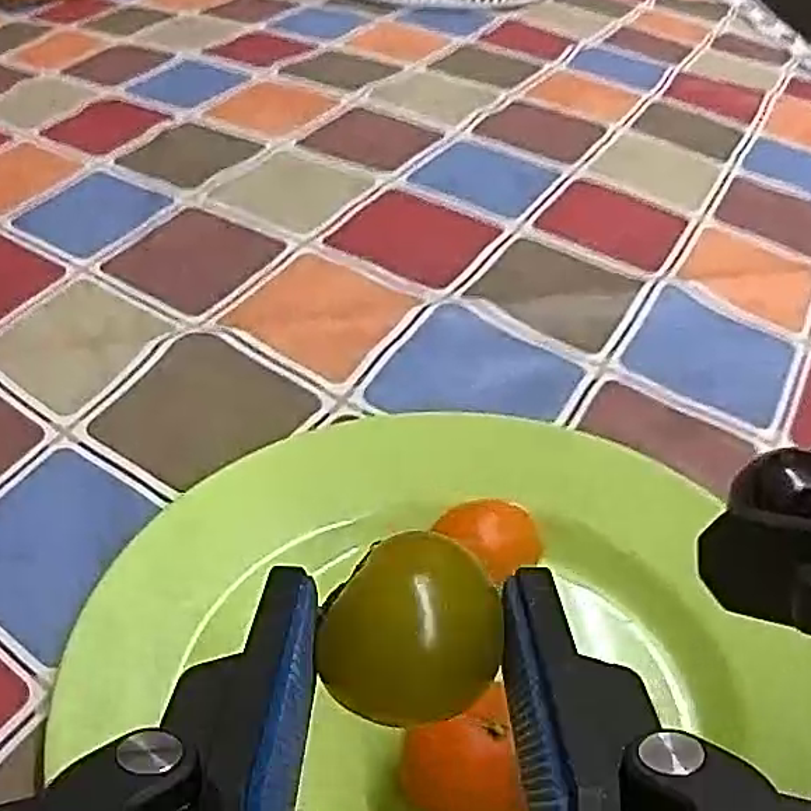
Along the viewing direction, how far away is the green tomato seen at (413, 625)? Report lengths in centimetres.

11.0 cm

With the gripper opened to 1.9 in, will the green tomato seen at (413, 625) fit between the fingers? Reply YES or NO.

YES

